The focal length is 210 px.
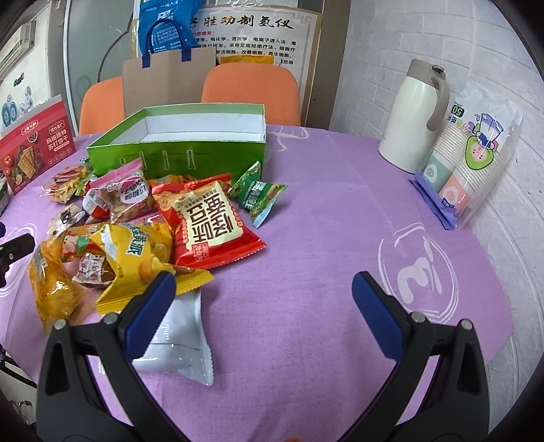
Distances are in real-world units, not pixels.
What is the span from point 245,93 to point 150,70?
0.432 m

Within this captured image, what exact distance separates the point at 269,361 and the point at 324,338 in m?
0.049

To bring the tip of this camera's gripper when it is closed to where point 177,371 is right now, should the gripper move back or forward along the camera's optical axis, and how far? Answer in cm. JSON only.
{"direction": "back", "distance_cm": 2.9}

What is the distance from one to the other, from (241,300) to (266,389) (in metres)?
0.080

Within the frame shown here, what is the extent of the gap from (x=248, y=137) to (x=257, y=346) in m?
0.378

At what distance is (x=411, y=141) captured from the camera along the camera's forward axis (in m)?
0.338

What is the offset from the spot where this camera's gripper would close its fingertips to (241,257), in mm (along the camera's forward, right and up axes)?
(59, -20, -3)

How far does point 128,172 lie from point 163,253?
5.21 inches

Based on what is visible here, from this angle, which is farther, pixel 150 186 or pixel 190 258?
pixel 150 186

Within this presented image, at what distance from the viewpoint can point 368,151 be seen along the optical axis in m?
0.433

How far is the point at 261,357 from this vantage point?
13.3 centimetres

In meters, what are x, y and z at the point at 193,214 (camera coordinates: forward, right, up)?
(0.194, -0.066, 0.000)

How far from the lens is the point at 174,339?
4.29 inches

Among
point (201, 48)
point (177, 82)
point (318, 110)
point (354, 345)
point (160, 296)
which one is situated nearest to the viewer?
point (160, 296)

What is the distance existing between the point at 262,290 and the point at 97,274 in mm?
154

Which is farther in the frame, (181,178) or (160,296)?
(181,178)

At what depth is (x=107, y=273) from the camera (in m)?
0.145

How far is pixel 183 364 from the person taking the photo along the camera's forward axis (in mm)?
100

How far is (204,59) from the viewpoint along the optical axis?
63.8cm

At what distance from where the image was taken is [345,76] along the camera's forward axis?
78.8cm

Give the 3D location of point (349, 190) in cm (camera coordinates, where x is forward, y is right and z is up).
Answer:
(30.1, 13.4, 3.5)

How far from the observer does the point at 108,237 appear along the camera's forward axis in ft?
0.435

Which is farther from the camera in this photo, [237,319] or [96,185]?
[96,185]

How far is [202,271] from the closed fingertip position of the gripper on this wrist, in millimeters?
55

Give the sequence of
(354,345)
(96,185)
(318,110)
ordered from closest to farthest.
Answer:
1. (354,345)
2. (96,185)
3. (318,110)

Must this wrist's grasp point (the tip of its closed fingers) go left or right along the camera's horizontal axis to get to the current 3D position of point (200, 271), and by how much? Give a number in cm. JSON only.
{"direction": "left", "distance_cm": 4.9}

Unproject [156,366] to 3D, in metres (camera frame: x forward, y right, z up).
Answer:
(0.096, -0.068, -0.099)
